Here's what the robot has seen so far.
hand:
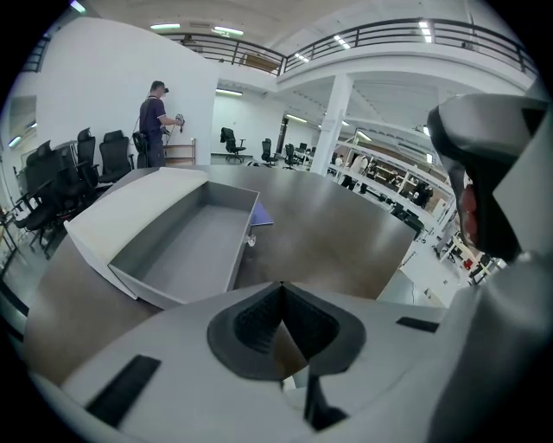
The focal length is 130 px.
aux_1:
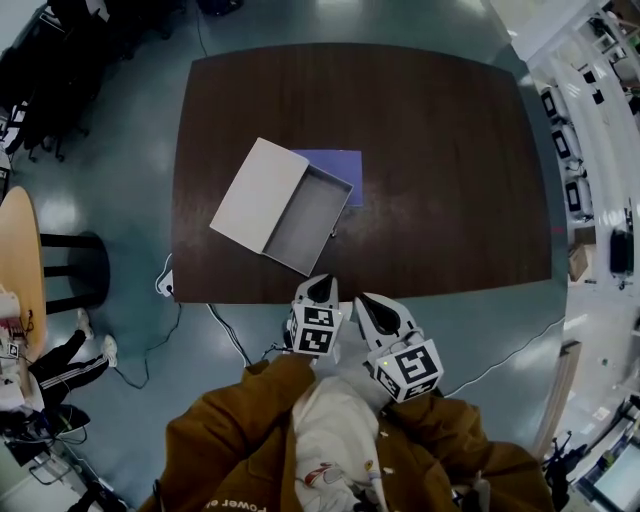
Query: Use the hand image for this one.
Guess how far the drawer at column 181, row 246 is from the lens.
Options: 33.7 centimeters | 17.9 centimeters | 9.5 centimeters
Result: 17.9 centimeters
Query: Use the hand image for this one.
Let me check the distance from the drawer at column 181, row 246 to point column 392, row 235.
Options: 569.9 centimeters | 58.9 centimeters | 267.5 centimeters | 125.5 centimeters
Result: 58.9 centimeters
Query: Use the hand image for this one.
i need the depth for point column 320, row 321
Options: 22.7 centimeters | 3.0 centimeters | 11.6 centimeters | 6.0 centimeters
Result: 6.0 centimeters
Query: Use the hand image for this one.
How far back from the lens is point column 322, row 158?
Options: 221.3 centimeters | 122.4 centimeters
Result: 221.3 centimeters
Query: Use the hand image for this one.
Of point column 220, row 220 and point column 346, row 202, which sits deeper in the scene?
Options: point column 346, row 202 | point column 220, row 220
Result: point column 346, row 202
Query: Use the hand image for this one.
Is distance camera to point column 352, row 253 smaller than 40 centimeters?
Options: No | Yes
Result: Yes
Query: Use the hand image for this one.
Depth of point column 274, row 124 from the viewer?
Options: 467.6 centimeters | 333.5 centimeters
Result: 467.6 centimeters
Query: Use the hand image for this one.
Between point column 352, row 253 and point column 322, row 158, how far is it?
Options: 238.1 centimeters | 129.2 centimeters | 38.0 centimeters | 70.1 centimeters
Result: 238.1 centimeters
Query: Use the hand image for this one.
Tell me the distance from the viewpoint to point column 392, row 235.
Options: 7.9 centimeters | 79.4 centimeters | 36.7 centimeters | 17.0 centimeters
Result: 36.7 centimeters
